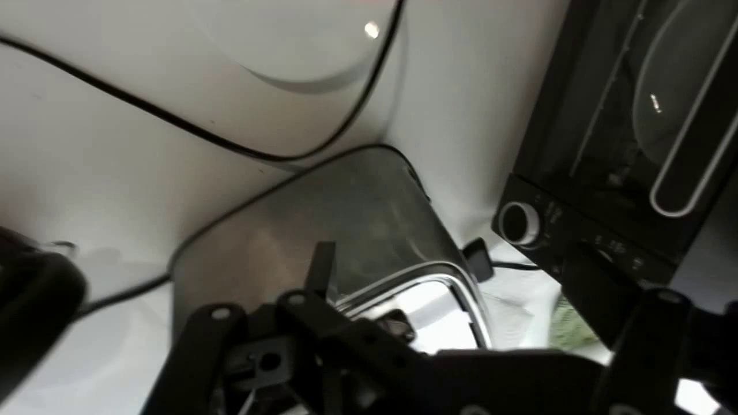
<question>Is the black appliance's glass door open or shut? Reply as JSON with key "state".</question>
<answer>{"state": "shut"}</answer>
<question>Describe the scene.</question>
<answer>A silver, rounded metal appliance sits in front of a white background, with a black cable looping above it. To the right is a black appliance with a glass door, a long handle and a knob. Dark gripper parts cover the bottom of the view.</answer>
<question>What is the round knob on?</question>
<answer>The front of the black appliance</answer>
<question>How far into the scene is pixel <263, 190>, counting from the camera, in centimeters?</question>
<answer>As far as I can tell, pixel <263, 190> is 41.5 centimetres from the camera.</answer>
<question>Answer this for the image: the toaster at <322, 224> closer to the camera than pixel <669, 377>?</question>
<answer>no</answer>
<question>Which is at less depth: pixel <473, 219> or pixel <143, 195>?</question>
<answer>Pixel <473, 219> and pixel <143, 195> differ in depth, and the closer of them is pixel <143, 195>.</answer>
<question>How far is it from pixel <607, 112> over to the toaster at <322, 224>, in centimeters?</question>
<answer>Pixel <607, 112> and the toaster at <322, 224> sit about 30.2 centimetres from each other.</answer>
